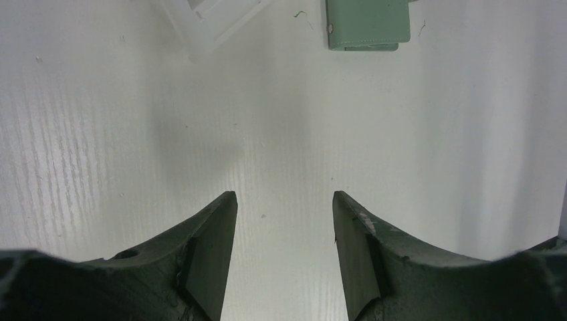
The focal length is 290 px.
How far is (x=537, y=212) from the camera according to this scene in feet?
1.469

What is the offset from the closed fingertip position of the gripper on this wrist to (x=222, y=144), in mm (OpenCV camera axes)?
(-45, -31, 59)

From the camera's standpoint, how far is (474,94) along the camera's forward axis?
0.329 m

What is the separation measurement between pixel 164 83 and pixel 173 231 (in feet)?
0.408

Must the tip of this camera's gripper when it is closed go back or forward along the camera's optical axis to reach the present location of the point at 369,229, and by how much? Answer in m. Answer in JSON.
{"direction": "back", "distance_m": 0.056}

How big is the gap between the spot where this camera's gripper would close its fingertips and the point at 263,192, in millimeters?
83

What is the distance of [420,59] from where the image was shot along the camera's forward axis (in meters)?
0.283

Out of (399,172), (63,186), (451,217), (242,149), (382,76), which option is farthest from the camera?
(451,217)

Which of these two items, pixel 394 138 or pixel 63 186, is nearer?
pixel 63 186

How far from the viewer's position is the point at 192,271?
3.12 inches

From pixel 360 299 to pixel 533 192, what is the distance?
0.480 metres

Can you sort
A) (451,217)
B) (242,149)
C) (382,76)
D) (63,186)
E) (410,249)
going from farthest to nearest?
(451,217) → (382,76) → (242,149) → (63,186) → (410,249)

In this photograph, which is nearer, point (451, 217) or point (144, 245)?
point (144, 245)

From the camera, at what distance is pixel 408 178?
0.302m

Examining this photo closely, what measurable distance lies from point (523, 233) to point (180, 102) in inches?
20.53

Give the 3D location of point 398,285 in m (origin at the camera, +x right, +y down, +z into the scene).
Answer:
(0.024, 0.027, 0.063)

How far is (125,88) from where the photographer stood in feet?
0.576

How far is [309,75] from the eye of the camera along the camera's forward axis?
0.231 meters

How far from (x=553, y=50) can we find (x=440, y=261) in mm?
495

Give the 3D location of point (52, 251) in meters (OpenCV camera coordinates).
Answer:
(-0.142, 0.054, 0.172)

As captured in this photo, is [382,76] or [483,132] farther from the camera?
[483,132]

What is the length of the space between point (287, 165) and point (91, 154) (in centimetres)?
13.4

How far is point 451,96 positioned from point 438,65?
0.041m

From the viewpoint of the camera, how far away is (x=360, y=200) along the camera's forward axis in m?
0.278

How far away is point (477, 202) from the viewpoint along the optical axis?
367mm

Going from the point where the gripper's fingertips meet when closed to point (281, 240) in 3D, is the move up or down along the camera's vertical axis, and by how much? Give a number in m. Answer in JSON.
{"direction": "down", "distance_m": 0.048}

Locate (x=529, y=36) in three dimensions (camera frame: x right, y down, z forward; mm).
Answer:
(304, -157, 360)
